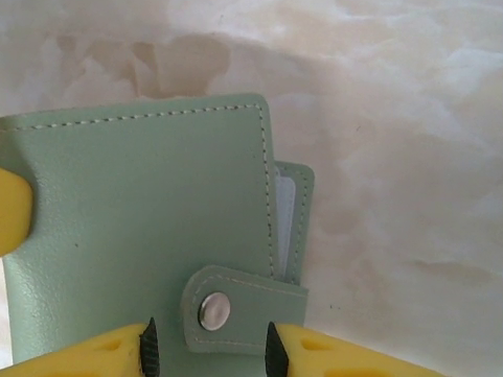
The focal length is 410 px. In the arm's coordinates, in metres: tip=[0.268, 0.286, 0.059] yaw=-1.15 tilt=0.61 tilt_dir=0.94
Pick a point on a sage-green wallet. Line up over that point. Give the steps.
Sage-green wallet: pixel (136, 207)
Going straight down, the gripper lands at: (225, 332)
Gap right in the image ≈ -0.018 m
Gap up in the image ≈ 0.031 m
Image right, in the arm's axes = (cos(yaw), sin(yaw)) = (cos(-1.15), sin(-1.15)) = (0.408, -0.913)
Image up, in the arm's axes = (-sin(yaw), cos(yaw)) = (0.913, 0.408)
Move = gap right × image right + gap up × image up = -0.018 × (0.408, -0.913) + 0.031 × (0.913, 0.408) = (0.021, 0.029) m
Goal = tip + move = (0.268, 0.286) + (0.021, 0.029) = (0.289, 0.315) m
Length of the move = √(0.021² + 0.029²) = 0.036 m
Lined up to begin with (within 0.02 m)? 0.036 ≥ 0.02, so no
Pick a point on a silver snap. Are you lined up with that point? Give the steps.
Silver snap: pixel (214, 310)
Going straight down, the gripper lands at: (225, 332)
Gap right in the image ≈ -0.002 m
Gap up in the image ≈ 0.005 m
Image right, in the arm's axes = (cos(yaw), sin(yaw)) = (cos(-1.15), sin(-1.15)) = (0.408, -0.913)
Image up, in the arm's axes = (-sin(yaw), cos(yaw)) = (0.913, 0.408)
Move = gap right × image right + gap up × image up = -0.002 × (0.408, -0.913) + 0.005 × (0.913, 0.408) = (0.004, 0.004) m
Goal = tip + move = (0.268, 0.286) + (0.004, 0.004) = (0.272, 0.290) m
Length of the move = √(0.004² + 0.004²) = 0.006 m
Lined up (within 0.02 m)? 0.006 < 0.02, so yes
